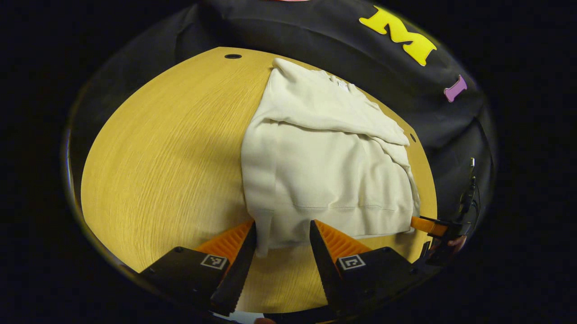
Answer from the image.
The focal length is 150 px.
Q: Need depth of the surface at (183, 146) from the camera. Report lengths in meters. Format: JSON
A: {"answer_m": 0.15}
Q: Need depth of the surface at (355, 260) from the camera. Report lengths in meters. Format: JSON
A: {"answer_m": 0.06}
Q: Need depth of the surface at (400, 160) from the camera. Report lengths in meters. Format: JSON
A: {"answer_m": 0.26}
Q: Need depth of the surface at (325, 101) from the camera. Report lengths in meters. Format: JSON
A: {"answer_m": 0.25}
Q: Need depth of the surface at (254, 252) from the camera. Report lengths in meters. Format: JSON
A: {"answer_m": 0.13}
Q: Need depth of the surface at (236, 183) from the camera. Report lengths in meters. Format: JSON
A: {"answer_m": 0.15}
